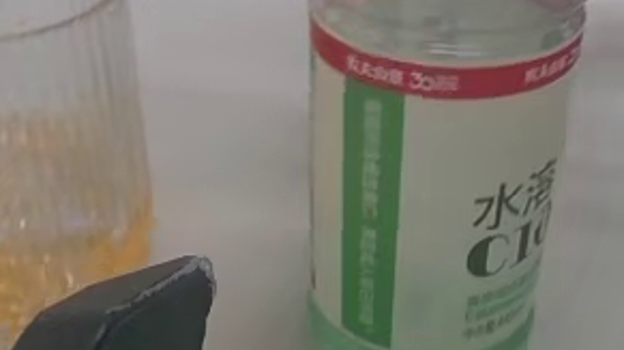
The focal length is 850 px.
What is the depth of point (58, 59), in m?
0.195
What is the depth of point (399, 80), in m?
0.169
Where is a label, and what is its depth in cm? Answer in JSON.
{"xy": [434, 157], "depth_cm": 17.4}
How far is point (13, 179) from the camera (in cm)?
20.3
